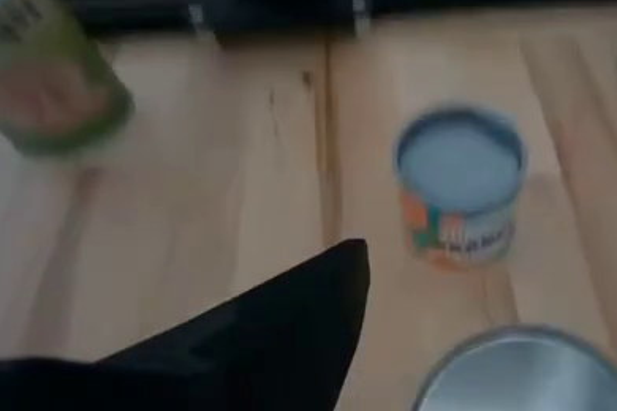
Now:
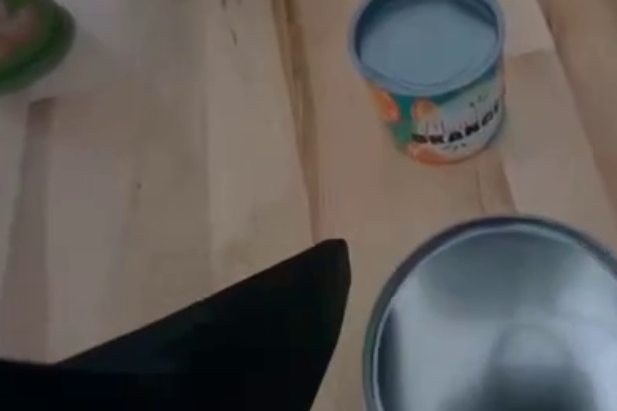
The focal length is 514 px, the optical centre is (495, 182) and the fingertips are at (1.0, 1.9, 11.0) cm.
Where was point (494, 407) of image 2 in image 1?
out of view
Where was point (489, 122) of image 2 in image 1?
[501, 237]
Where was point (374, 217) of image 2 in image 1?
[387, 313]
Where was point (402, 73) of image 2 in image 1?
[435, 187]
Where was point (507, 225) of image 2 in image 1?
[527, 335]
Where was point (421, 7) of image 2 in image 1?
[457, 134]
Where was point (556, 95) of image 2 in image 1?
[560, 218]
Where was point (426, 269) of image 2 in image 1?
[453, 372]
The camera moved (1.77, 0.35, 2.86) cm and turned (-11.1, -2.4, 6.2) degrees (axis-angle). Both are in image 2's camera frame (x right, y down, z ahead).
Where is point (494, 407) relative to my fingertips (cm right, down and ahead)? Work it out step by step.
Match in image 1: out of view, so can't triangulate
Depth ~ 11.4 cm
Right of the camera = (x - centre x) * depth / focal length = (494 - 495) * 11.4 / 514 = 0.0 cm
Down from the camera = (y - centre y) * depth / focal length = (407 - 182) * 11.4 / 514 = 5.0 cm
From the fingertips = (right, down, depth) - fingertips = (0.0, 5.0, 11.4) - (1.0, 1.9, 11.0) = (-1.0, 3.1, 0.4) cm
Between the fingers? no
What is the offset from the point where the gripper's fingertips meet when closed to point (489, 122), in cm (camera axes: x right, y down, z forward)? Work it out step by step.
Match in image 1: (501, 237)
Lens distortion: small
Without the rotation = (501, 237) rotated by (11.1, 2.4, -6.2) degrees = (523, 135)
Shift in x = 523 - 489 = 34 px
Pixels from centre = 523 - 495 = 28 px
Depth = (focal length * move right - pixels from centre * move ahead) / shift = (514 * 1.77 - 28 * 2.86) / 34 = (909.78 - 80.08) / 34 = 829.7 / 34 = 24.4 cm
Right of the camera = (x - centre x) * depth / focal length = (489 - 495) * 24.4 / 514 = -0.3 cm
Down from the camera = (y - centre y) * depth / focal length = (122 - 182) * 24.4 / 514 = -2.8 cm
From the fingertips = (right, down, depth) - fingertips = (-0.3, -2.8, 24.4) - (1.0, 1.9, 11.0) = (-1.3, -4.7, 13.4) cm
Between the fingers? no
